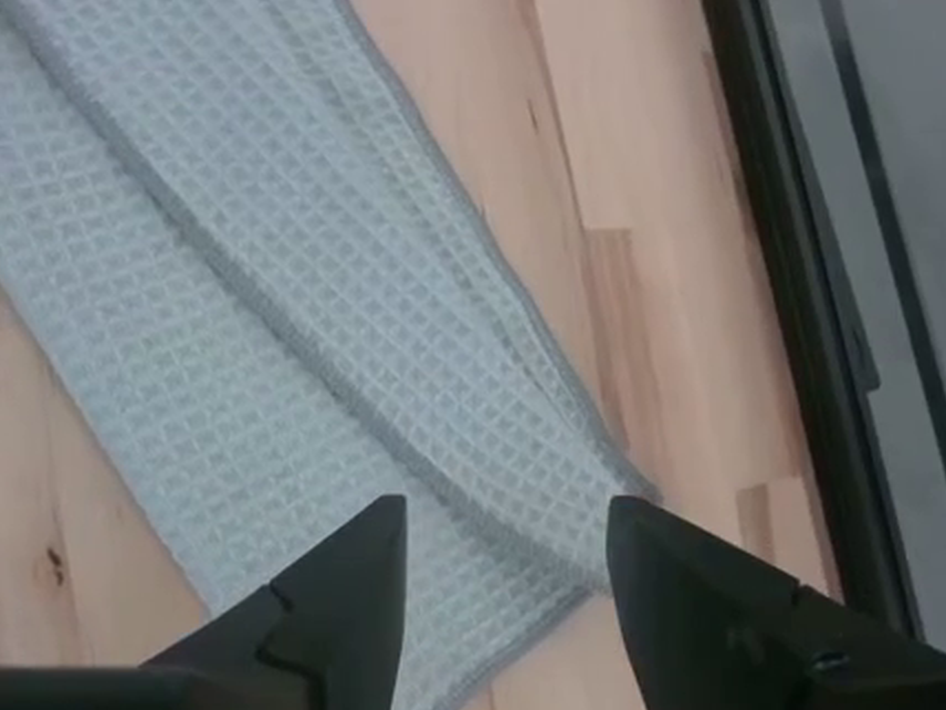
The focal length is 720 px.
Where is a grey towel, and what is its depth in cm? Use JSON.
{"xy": [228, 231], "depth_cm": 23.8}
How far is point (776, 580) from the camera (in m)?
0.08
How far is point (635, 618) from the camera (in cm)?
9.4
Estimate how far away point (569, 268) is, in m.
0.29
